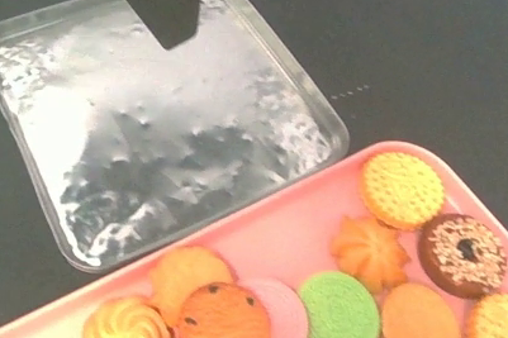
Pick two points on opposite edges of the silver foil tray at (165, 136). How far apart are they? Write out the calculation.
True span: about 18.6 cm
Edge pixels: (26, 157), (284, 47)
Span in the image = sqrt((284 - 26)^2 + (157 - 47)^2) = 280 px
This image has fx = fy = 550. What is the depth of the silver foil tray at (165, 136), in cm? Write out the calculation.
Distance = focal length * true span / span in the image = 550 * 18.6 / 280 = 36.5 cm
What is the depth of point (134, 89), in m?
0.35
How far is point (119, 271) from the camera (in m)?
0.27
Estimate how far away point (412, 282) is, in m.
0.29
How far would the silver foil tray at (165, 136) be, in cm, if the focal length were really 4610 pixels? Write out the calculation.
Distance = focal length * true span / span in the image = 4610 * 18.6 / 280 = 306.2 cm
